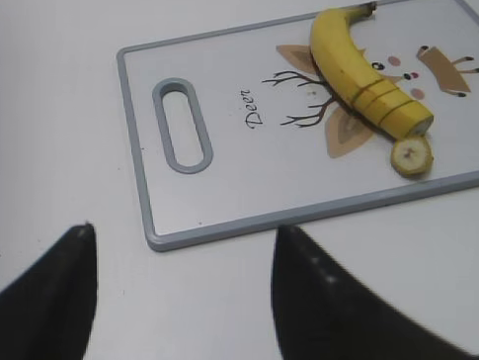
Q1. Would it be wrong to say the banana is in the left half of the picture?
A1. Yes.

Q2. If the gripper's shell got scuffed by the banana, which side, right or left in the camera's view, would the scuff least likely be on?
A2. Left.

